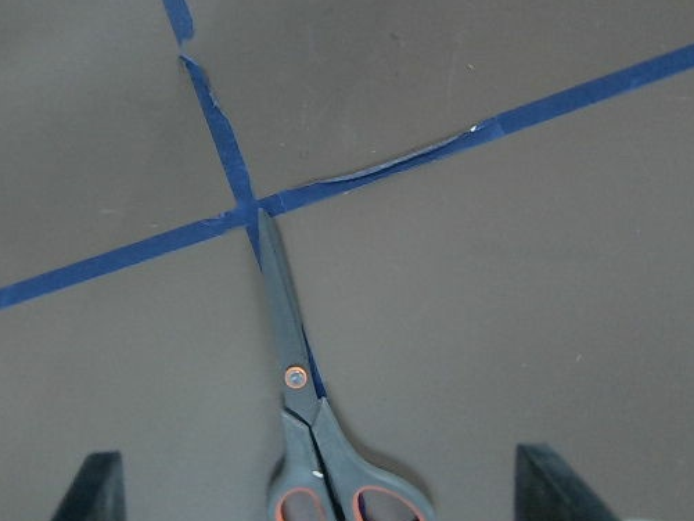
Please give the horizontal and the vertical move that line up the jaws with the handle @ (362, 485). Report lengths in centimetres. 3.2 centimetres right; 7.9 centimetres down.
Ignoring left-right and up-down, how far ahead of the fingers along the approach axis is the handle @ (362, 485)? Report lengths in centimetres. 14.1 centimetres.
